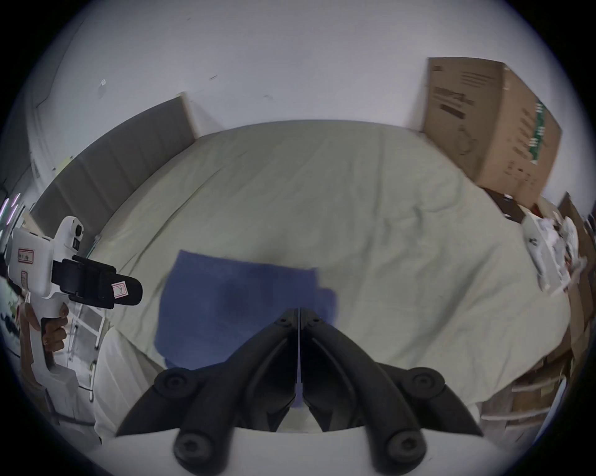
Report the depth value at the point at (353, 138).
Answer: Close to 61.3 cm.
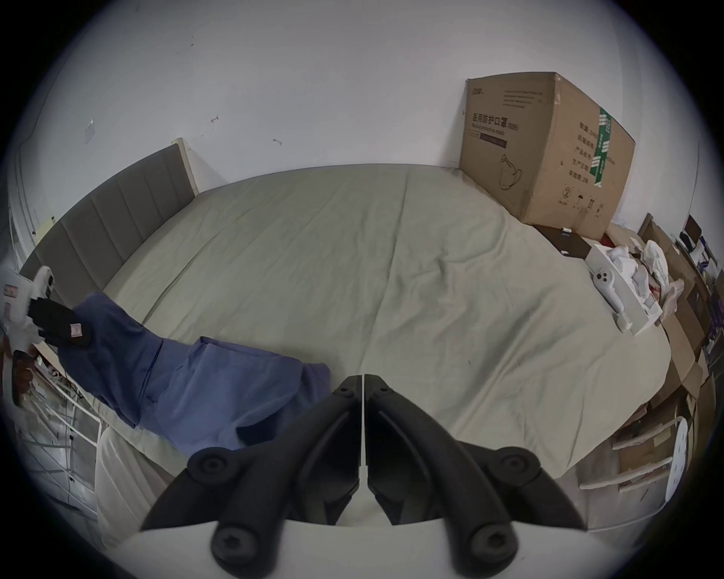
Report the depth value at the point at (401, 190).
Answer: Close to 64.1 cm.
